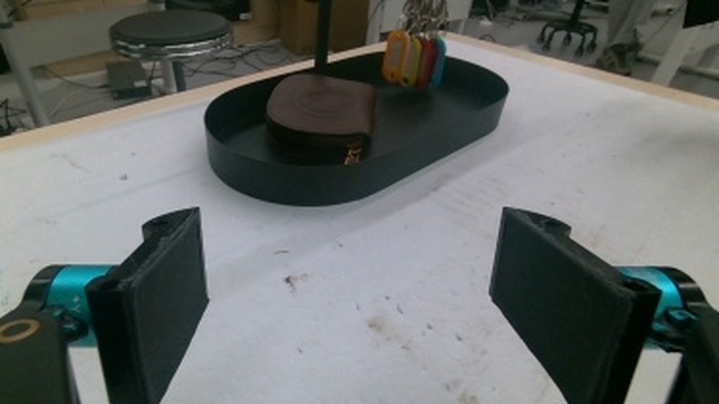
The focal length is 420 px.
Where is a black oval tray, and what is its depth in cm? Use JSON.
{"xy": [430, 138], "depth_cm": 30.3}
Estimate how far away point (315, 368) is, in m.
0.18
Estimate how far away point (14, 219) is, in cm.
25.7
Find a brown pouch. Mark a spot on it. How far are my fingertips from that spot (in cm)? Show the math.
Where the fingertips would meet: pixel (348, 257), depth ≈ 11.4 cm
Brown pouch: pixel (319, 106), depth ≈ 33.0 cm
Ahead = object depth − fingertip depth = 33.0 − 11.4 = 21.6 cm
Right of the fingertips ≈ -0.4 cm
Down from the fingertips ≈ -10.6 cm
Total distance = √(ahead² + right² + down²) = √(21.6² + (-0.4)² + (-10.6)²) = 24.1 cm
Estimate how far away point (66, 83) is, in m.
2.09
